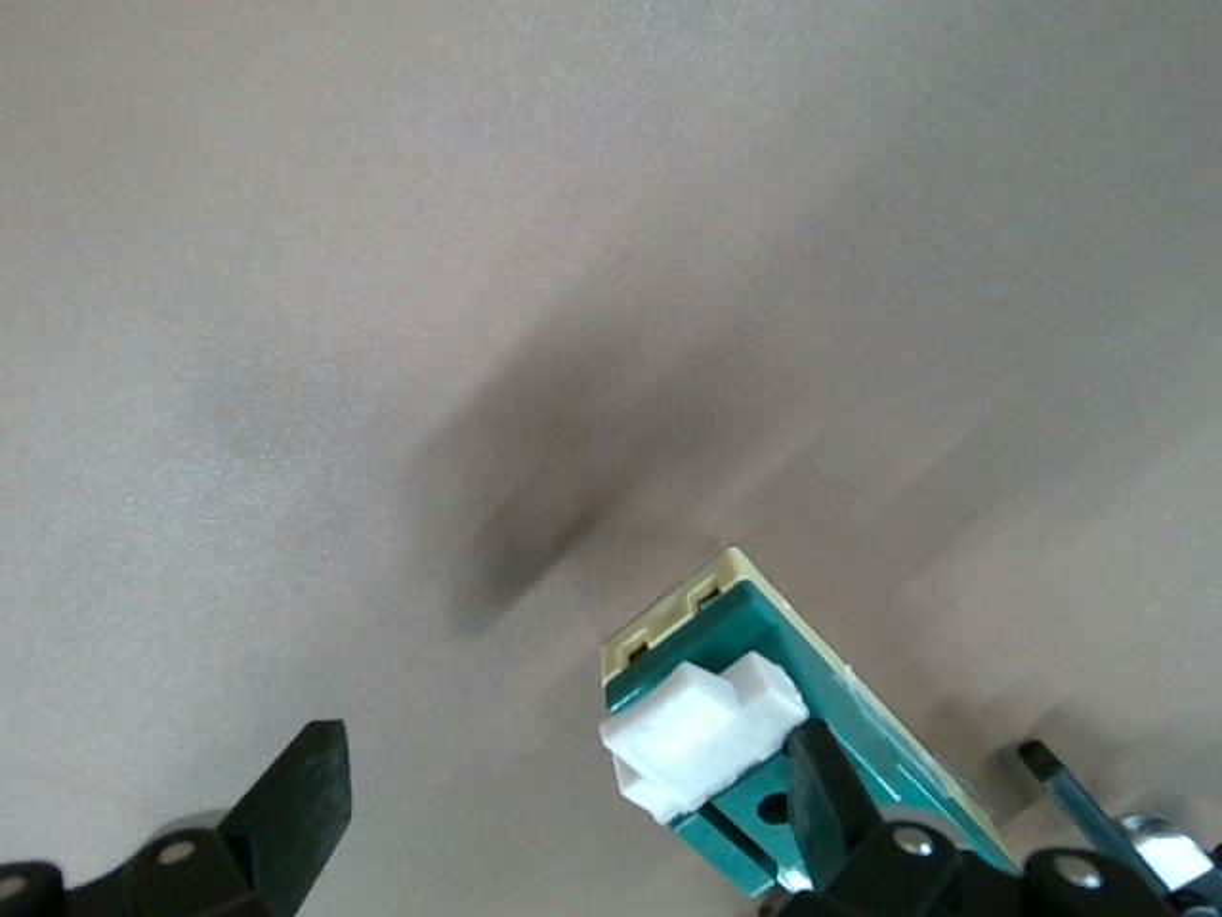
longest extent of the lever	0.042 m.
the lever camera distance	0.144 m.
